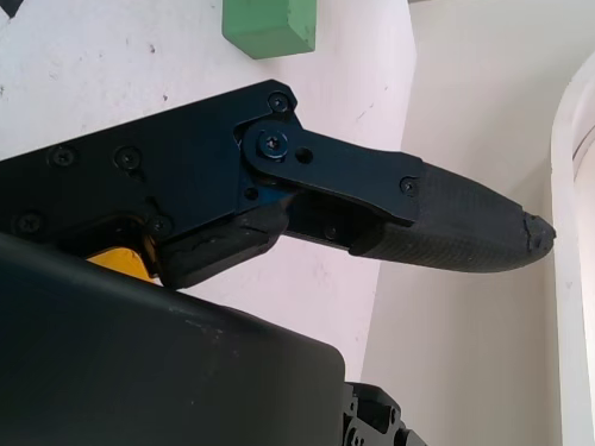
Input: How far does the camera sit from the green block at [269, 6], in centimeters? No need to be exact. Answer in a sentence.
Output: The green block at [269, 6] lies at roughly 29 centimeters from the camera.
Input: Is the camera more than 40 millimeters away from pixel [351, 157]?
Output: yes
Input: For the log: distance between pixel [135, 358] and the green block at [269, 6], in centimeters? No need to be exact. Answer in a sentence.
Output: The direct distance between pixel [135, 358] and the green block at [269, 6] works out to 27 centimeters.
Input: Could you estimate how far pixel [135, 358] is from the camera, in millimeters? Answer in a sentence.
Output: Pixel [135, 358] appears at a camera distance of 61 millimeters.
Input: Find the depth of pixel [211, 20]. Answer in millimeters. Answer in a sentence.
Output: The z-distance from the camera to pixel [211, 20] is 293 millimeters.
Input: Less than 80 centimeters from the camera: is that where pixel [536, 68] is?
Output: no
